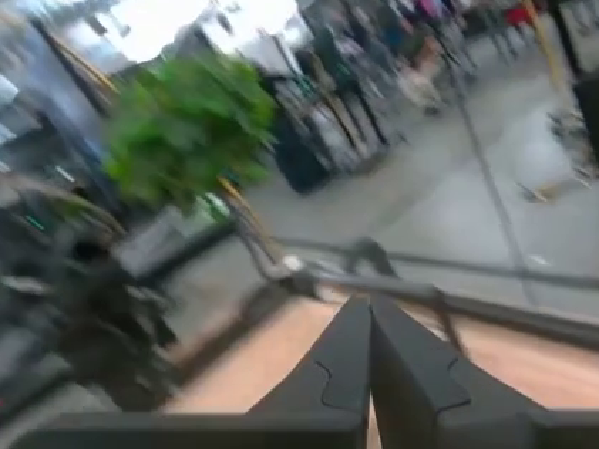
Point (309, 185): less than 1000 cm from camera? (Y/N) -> Y.
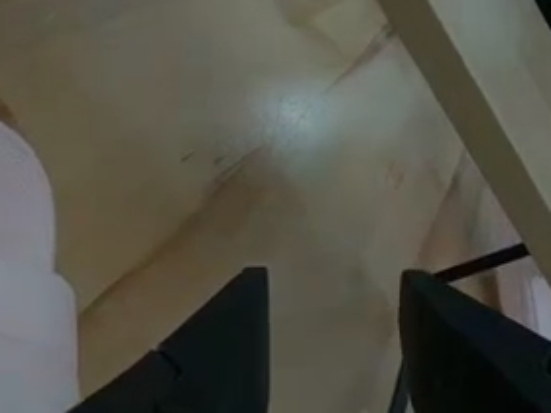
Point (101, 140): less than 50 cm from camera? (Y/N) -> Y.
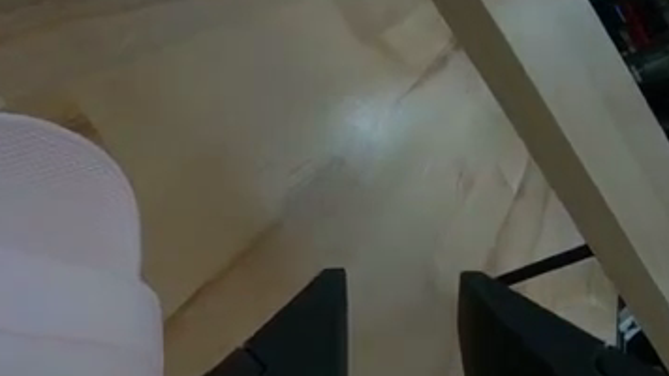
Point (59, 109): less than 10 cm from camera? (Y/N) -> N.
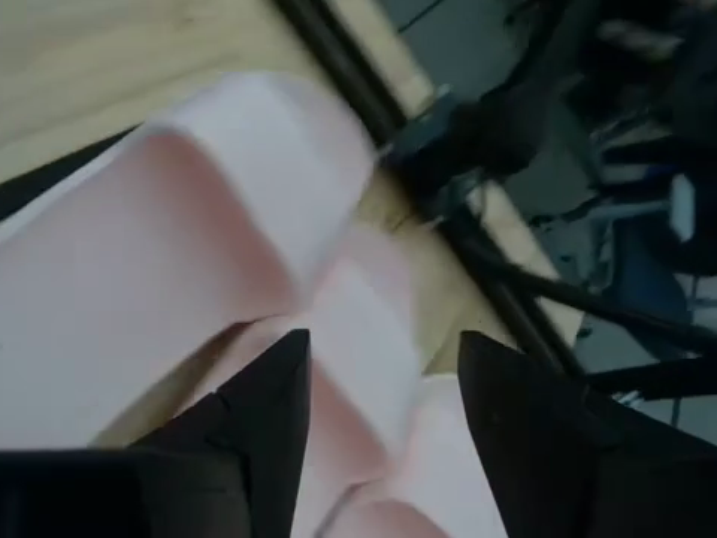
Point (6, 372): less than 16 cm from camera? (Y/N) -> N.
